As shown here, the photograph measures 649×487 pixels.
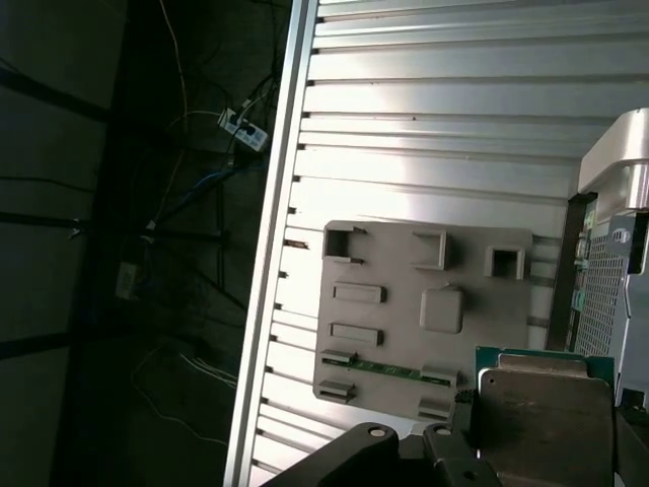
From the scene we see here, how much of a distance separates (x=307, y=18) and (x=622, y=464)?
43.6 cm

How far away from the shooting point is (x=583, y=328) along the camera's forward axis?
260 mm

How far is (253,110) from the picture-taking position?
1200 millimetres

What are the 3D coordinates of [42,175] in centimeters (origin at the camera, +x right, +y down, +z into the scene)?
(-92.0, -25.0, 130.5)

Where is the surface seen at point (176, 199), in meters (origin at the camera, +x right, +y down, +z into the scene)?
(-0.485, -0.173, 1.337)

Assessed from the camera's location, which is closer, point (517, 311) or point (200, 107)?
point (517, 311)

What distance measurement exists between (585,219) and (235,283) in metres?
1.056

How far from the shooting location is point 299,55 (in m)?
0.410

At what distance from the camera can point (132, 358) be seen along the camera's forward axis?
1388 millimetres

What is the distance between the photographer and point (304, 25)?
1.346ft

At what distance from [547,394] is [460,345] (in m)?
0.229

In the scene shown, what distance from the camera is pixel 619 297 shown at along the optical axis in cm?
20.4

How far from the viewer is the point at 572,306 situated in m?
0.293

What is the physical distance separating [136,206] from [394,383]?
4.325ft

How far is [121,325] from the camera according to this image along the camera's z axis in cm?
141.9

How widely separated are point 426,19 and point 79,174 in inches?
56.16

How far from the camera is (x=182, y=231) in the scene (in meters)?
1.333

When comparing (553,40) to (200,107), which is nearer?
(553,40)

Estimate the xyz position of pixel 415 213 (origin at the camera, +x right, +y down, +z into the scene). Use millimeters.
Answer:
(82, -33, 357)

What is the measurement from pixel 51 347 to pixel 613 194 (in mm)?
1701
